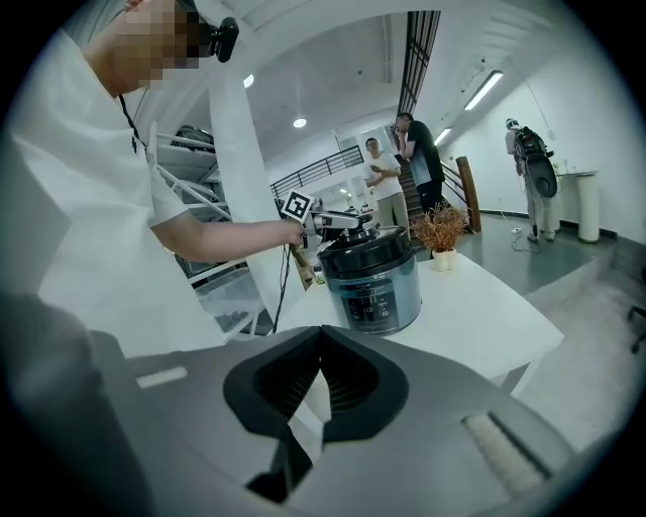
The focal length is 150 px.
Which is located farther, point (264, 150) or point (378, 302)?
point (264, 150)

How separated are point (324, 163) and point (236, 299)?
664.3 cm

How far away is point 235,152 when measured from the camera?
840 millimetres

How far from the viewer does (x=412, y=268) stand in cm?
30.4

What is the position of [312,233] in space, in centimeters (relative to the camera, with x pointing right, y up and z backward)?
(-3.0, 4.8, -38.1)

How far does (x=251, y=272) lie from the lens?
990 millimetres

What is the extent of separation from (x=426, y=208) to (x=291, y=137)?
6.525 m

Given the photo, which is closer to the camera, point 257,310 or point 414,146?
point 257,310

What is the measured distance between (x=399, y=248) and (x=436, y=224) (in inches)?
12.39

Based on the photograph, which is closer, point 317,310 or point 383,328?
point 383,328

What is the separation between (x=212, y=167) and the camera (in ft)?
3.429

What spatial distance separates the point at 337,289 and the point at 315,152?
7103 mm

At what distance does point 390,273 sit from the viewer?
11.10 inches

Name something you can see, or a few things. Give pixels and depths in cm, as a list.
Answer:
- round pressure cooker (373, 284): 28.5 cm

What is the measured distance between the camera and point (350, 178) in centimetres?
599.6

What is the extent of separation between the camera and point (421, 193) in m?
1.338

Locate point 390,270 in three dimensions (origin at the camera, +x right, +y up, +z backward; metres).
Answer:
(0.128, -0.034, -0.282)

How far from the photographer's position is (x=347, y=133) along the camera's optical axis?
531.8 cm
